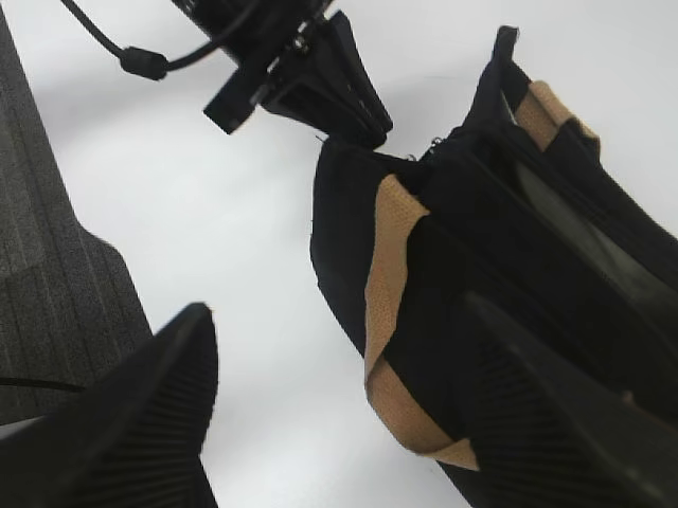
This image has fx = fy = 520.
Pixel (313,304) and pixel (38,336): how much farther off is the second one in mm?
Pixel (38,336) is farther by 900 mm.
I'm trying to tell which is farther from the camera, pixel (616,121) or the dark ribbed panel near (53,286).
My answer is the dark ribbed panel near (53,286).
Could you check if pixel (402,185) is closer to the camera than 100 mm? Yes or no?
No.
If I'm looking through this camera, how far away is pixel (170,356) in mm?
Depth: 92 mm.
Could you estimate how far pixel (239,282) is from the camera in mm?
426 mm or so.
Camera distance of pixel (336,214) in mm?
The camera is 276 mm from pixel (336,214).
